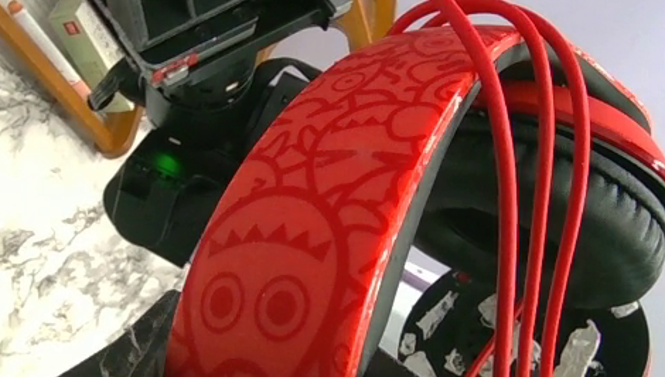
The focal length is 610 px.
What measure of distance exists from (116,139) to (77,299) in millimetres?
170

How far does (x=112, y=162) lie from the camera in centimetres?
66.7

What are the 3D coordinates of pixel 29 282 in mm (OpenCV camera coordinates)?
(-276, 85, 530)

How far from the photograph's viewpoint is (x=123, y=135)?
2.076ft

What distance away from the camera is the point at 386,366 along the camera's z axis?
0.314ft

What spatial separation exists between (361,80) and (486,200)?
0.230 feet

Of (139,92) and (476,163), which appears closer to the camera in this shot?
(476,163)

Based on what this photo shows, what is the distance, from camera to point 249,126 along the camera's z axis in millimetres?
332

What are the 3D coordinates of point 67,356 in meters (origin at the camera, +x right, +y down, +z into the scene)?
(-0.262, 0.165, 0.574)

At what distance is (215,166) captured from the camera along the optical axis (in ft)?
1.14

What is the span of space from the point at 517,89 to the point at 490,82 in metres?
0.05

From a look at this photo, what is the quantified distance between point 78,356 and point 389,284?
0.58 metres

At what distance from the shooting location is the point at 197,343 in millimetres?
95

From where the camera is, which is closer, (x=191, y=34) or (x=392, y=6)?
(x=191, y=34)

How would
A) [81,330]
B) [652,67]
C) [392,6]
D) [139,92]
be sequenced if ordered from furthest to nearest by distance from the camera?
[652,67] > [392,6] > [81,330] > [139,92]

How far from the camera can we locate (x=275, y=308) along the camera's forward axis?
0.09m

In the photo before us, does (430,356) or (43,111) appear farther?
(43,111)

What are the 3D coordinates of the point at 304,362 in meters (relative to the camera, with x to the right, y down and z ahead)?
(-0.004, 0.026, 0.089)

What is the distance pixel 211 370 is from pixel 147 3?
167 mm

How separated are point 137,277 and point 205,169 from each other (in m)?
0.41

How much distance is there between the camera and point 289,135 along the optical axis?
11.0 cm

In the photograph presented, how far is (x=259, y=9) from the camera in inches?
10.19

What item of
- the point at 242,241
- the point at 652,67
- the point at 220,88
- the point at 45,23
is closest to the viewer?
the point at 242,241
